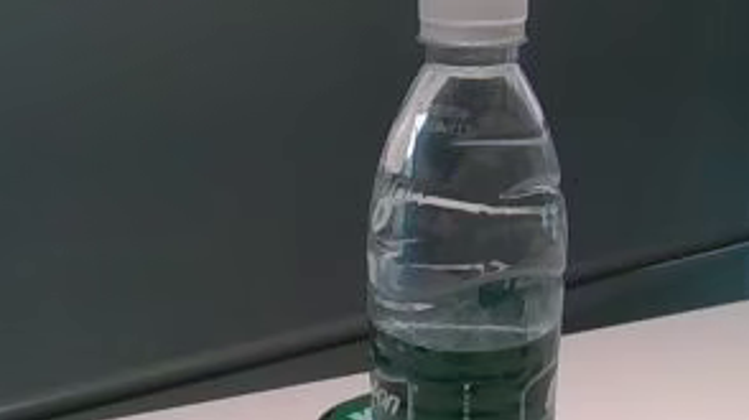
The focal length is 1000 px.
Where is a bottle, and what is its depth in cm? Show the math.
Location: (470, 232)
Edges: (370, 316), (561, 316)
Apparent size = 561 - 370 = 191 px
True size ≈ 6.0 cm
Depth = focal length × true size / apparent size = 1000 × 6.0 / 191 = 31.4 cm
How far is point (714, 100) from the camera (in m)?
1.325
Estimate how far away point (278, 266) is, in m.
1.084
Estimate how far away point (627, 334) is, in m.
0.606
